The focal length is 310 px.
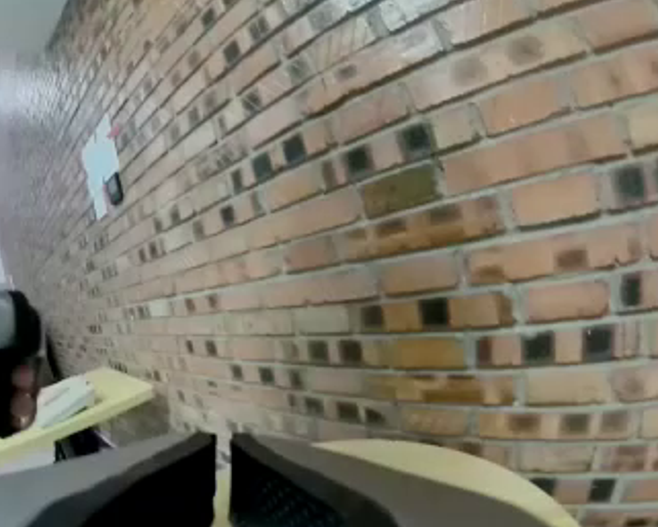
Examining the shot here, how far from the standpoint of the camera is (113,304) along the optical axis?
101.3 centimetres

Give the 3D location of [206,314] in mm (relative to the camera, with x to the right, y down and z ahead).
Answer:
(-303, 130, 726)

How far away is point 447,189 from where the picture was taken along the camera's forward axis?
1.424ft

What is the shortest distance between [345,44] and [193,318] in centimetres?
69.9

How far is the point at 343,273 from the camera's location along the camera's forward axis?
0.530 metres

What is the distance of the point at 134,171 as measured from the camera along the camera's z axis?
2.542 feet

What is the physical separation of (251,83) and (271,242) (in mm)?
313

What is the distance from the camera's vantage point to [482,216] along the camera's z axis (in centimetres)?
42.0

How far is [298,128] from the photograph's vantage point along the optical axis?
0.519 m

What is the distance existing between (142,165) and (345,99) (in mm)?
612

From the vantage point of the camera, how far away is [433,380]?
48.6cm

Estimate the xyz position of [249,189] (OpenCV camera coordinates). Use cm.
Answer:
(-15.2, -14.8, 59.3)

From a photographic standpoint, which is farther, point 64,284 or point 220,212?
point 64,284

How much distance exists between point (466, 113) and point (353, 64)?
18.2 centimetres

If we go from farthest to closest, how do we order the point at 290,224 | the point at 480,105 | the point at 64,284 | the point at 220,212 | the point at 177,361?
the point at 64,284 → the point at 177,361 → the point at 220,212 → the point at 290,224 → the point at 480,105

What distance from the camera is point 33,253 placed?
1.707 meters

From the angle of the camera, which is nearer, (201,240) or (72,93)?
(201,240)

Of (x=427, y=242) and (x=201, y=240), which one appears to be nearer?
(x=427, y=242)

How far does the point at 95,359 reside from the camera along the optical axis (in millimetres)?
1284

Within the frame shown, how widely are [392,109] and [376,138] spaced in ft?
0.155

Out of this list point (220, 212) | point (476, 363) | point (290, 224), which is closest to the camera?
point (476, 363)

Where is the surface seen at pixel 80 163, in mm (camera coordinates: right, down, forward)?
(-978, -445, 964)

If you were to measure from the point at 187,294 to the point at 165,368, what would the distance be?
0.343 meters
